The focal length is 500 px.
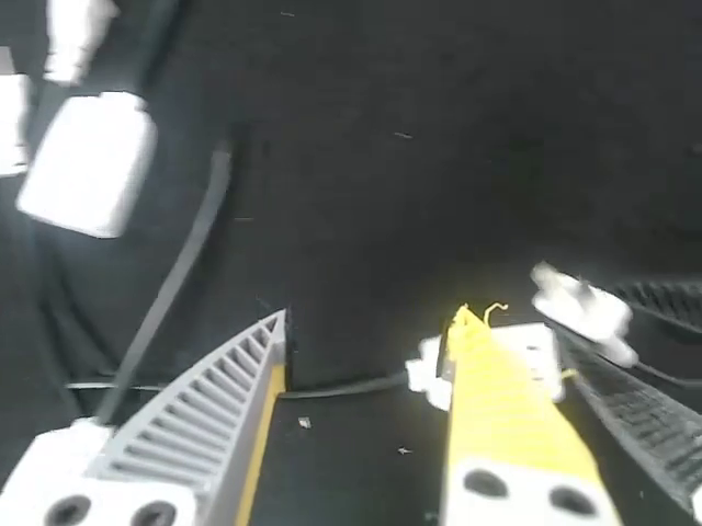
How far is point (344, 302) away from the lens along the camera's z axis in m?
0.207

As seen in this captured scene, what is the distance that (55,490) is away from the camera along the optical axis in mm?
72

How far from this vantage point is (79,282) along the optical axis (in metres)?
0.200

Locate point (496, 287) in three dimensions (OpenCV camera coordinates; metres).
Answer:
(0.067, 0.013, 0.213)

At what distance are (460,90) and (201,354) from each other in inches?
6.41

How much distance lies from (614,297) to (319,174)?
0.122m

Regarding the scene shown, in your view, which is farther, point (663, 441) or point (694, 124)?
point (694, 124)

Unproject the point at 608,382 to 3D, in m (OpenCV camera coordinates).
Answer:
(0.080, 0.037, 0.148)

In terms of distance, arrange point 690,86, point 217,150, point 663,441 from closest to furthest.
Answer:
point 663,441, point 217,150, point 690,86

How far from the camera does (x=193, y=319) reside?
0.660ft

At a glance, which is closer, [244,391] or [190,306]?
[244,391]

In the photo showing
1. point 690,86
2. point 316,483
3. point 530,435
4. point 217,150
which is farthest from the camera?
point 690,86

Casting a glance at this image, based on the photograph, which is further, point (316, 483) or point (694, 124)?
point (694, 124)

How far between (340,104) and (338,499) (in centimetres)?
16.5

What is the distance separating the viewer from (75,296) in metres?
0.199

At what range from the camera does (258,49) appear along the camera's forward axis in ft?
0.744

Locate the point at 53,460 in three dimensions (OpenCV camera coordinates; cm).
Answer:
(-10.3, 7.3, 18.0)

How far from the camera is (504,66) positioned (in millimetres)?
234

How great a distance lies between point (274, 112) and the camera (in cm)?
22.1

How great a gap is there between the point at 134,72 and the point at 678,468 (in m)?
0.240

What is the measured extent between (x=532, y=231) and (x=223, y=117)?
144mm

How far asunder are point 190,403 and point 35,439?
0.425 ft

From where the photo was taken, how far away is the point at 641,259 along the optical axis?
22.0 cm
